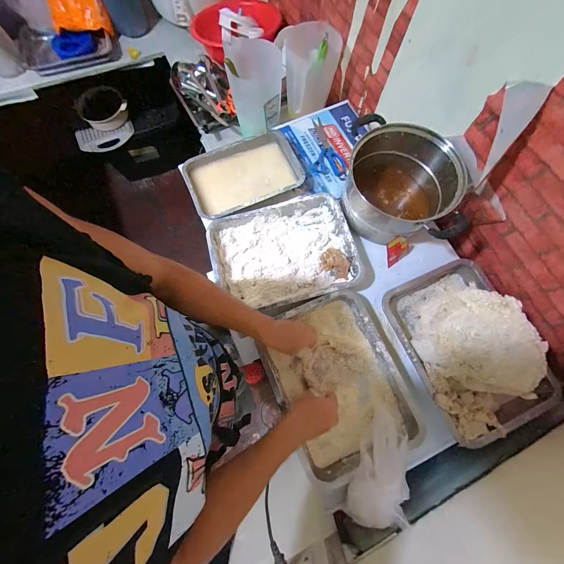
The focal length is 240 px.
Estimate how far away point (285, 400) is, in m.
0.516
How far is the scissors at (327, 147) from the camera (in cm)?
73.0
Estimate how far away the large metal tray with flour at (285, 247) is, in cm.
62.0
